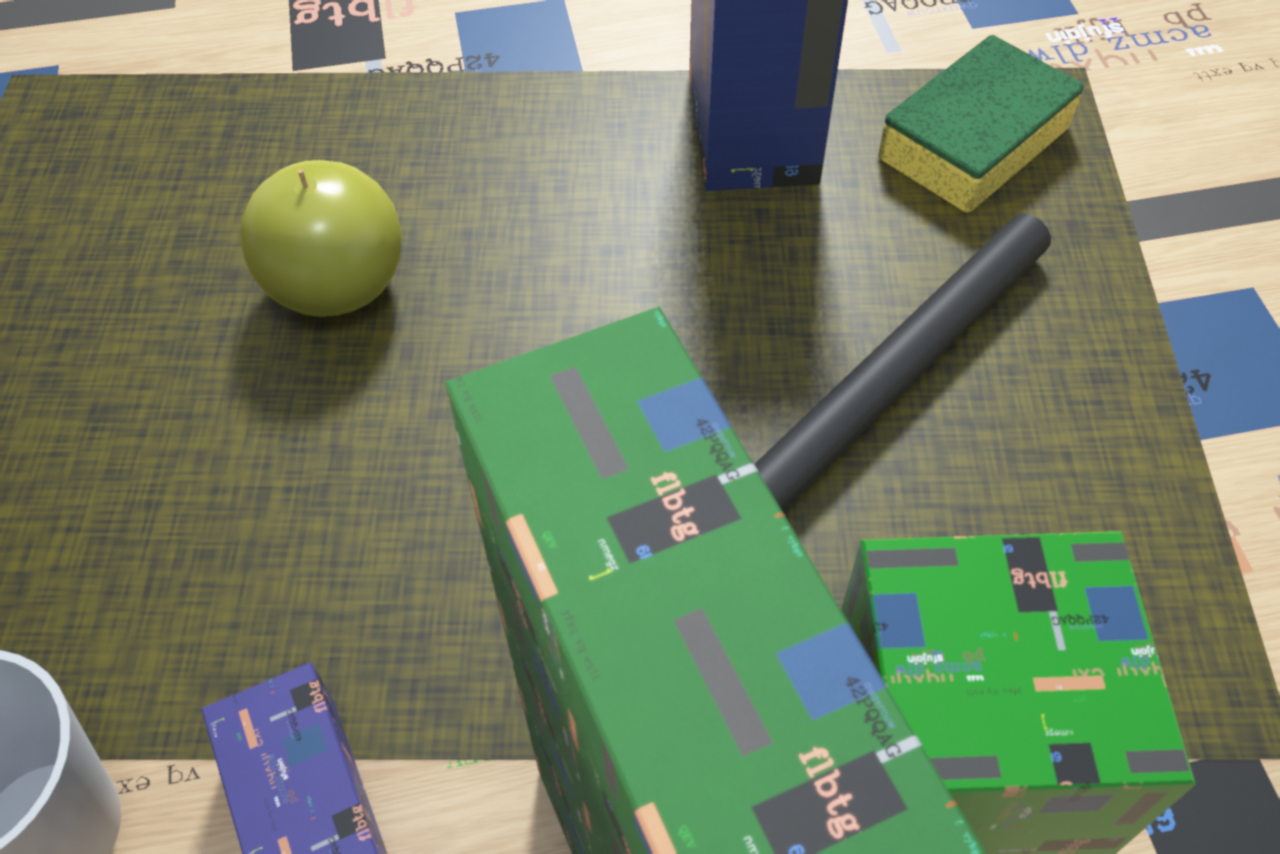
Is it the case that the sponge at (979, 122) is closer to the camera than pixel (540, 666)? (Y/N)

N.

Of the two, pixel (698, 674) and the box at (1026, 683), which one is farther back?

box at (1026, 683)

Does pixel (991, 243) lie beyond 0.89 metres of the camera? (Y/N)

N.

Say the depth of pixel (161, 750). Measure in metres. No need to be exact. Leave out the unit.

0.50

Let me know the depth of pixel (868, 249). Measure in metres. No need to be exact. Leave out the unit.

0.65

